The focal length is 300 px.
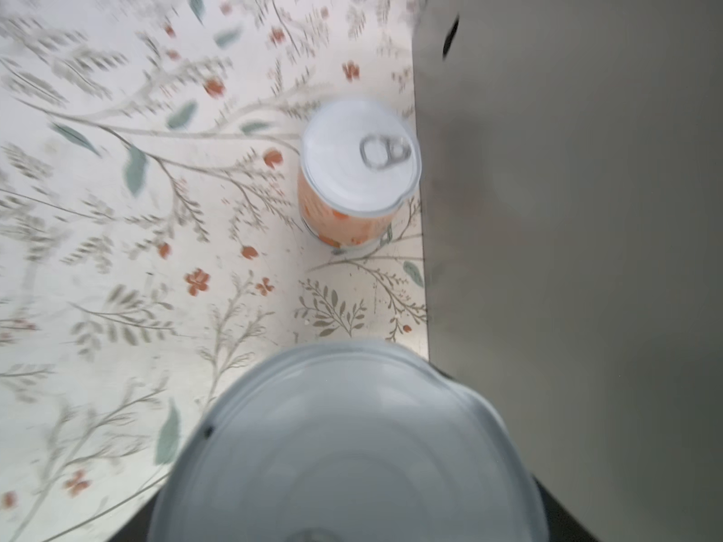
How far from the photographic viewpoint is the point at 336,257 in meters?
0.230

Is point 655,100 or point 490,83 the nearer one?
point 655,100

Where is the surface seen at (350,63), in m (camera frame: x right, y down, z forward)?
(-0.010, -0.175, 0.274)

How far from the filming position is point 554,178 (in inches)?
4.92

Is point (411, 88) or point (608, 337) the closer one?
point (608, 337)

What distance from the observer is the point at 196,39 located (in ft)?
0.817

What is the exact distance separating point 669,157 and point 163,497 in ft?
0.478

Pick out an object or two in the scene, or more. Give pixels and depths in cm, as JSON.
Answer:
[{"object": "gripped can", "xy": [351, 446], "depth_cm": 6.5}, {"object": "orange can", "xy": [346, 220], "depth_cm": 18.3}]

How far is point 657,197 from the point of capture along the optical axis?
0.295 ft

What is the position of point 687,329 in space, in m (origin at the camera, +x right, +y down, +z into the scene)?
(0.084, 0.014, 0.082)

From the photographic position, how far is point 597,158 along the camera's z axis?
10.8cm

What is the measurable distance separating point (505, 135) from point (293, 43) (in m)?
0.214

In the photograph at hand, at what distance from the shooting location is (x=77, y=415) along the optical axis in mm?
175

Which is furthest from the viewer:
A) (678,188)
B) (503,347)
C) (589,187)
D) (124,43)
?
(124,43)

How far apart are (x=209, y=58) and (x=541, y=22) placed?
0.794ft

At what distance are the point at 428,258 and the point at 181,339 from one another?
0.182m

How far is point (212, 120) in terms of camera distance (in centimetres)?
23.5

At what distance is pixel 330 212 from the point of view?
0.592ft
